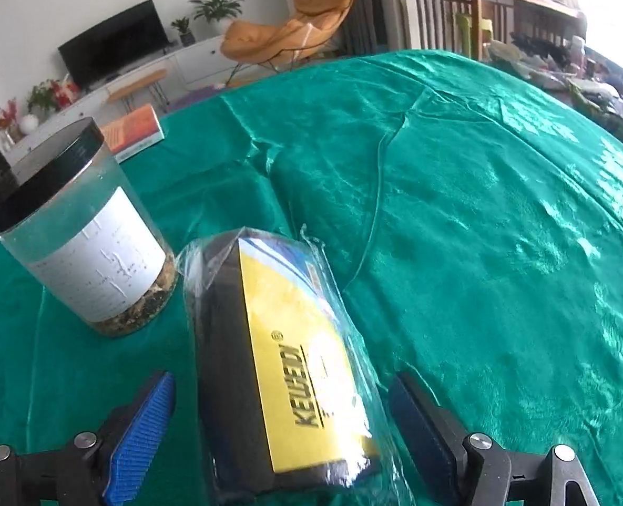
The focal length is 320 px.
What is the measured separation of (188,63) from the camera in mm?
2296

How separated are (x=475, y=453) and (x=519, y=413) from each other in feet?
0.28

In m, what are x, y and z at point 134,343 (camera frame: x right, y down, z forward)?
(-0.114, 0.057, 0.182)

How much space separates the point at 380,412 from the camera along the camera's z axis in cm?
13.0

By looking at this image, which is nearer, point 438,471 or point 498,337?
point 438,471

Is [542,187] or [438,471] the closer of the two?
[438,471]

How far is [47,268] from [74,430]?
10.5 centimetres

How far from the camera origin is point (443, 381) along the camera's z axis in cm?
14.0

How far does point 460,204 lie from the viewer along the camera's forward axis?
0.725 ft

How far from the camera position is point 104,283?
0.524 ft

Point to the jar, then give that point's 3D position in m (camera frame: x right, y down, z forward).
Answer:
(84, 234), at (-0.117, -0.013, 0.140)

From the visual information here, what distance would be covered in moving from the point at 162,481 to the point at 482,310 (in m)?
0.19

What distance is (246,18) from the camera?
2287 mm

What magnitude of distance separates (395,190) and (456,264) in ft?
0.26

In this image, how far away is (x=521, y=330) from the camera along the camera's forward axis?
149 mm

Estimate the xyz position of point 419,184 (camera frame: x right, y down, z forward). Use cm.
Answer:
(8.4, -5.4, 24.1)

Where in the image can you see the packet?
[284,365]

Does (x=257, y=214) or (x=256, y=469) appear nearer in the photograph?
(x=256, y=469)

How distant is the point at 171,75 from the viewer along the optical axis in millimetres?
2292
